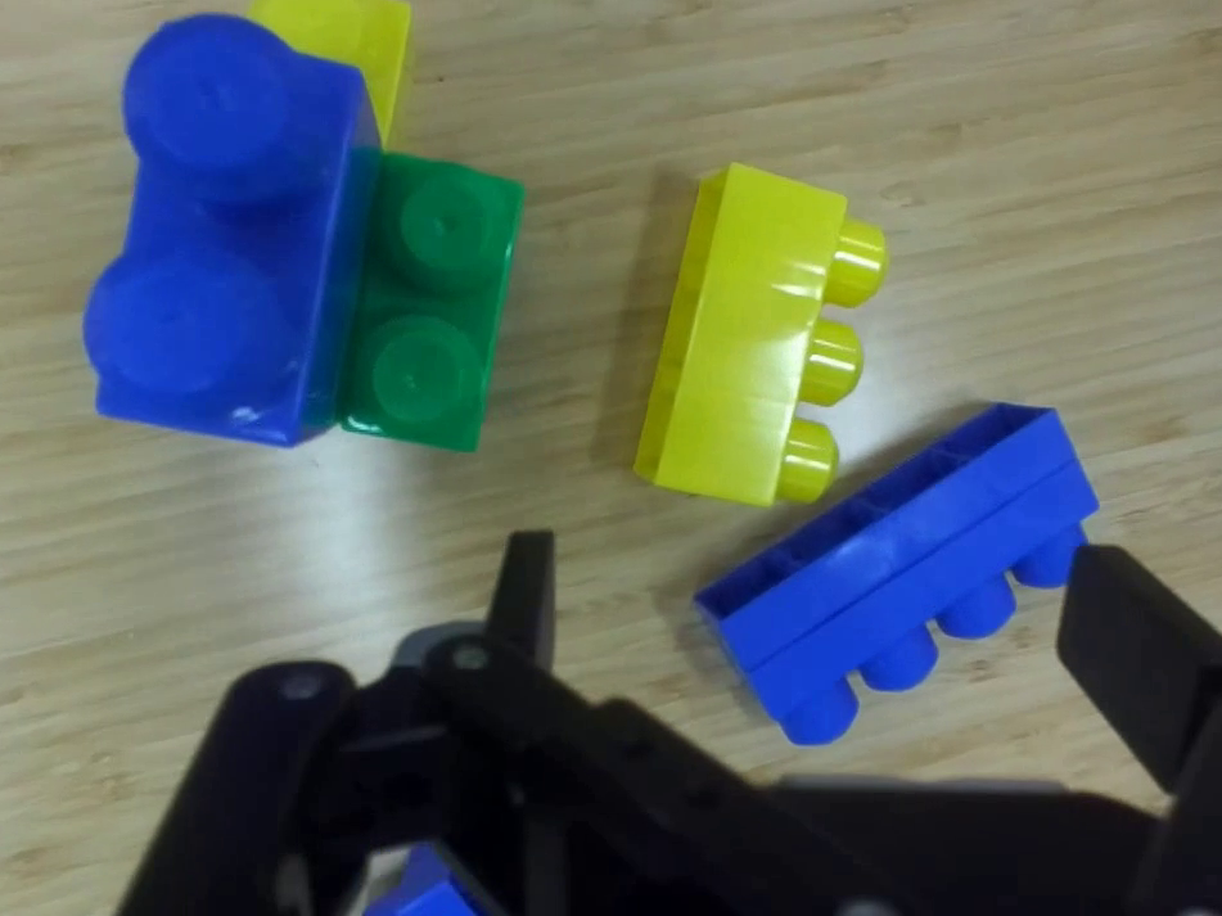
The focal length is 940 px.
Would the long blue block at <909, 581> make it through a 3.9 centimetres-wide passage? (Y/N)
N.
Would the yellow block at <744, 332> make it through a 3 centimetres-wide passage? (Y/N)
N.
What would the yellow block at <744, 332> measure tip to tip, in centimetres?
About 9.1 centimetres.
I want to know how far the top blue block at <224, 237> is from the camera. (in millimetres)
About 154 millimetres.
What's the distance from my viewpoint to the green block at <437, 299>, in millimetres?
About 205 millimetres.
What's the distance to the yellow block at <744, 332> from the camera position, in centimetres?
About 26.5 centimetres.
